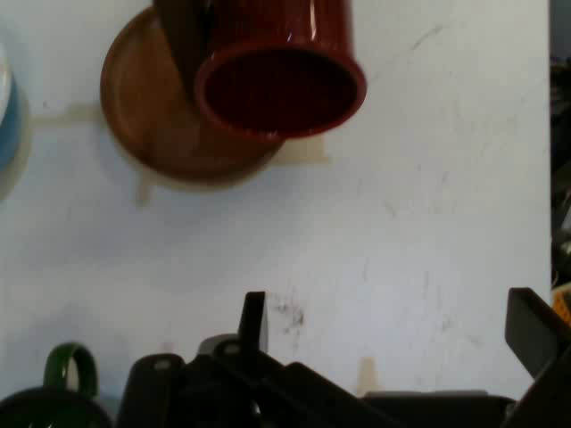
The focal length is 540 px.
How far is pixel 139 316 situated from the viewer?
1.234 ft

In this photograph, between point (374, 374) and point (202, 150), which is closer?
point (374, 374)

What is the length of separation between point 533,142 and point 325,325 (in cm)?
20.3

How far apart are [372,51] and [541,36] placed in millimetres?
129

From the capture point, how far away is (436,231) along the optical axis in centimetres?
38.4

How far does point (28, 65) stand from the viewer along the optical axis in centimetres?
42.7

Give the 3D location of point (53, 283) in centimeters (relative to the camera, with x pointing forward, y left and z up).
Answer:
(38.4, 16.4, -4.9)

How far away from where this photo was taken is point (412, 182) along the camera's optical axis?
39.3cm

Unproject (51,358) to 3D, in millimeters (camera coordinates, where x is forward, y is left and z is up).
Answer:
(349, 150, -93)

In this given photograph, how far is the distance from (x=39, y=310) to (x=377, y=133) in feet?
0.90

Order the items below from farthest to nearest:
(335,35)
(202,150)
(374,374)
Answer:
(202,150)
(374,374)
(335,35)

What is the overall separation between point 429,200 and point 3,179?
31.4 centimetres

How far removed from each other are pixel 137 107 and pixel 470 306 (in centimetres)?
27.7

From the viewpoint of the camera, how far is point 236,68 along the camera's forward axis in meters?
0.37

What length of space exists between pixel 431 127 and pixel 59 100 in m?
0.28

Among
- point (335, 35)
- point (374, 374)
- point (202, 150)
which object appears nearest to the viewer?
point (335, 35)

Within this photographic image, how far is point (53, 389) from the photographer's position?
322 mm

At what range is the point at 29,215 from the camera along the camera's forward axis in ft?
1.30

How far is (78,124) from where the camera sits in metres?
0.41

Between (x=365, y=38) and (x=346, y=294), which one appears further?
(x=365, y=38)

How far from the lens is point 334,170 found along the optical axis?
1.305 ft

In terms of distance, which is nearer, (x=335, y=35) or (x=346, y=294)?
(x=335, y=35)

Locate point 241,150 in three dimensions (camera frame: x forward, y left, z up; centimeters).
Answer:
(39.6, 3.3, 4.7)
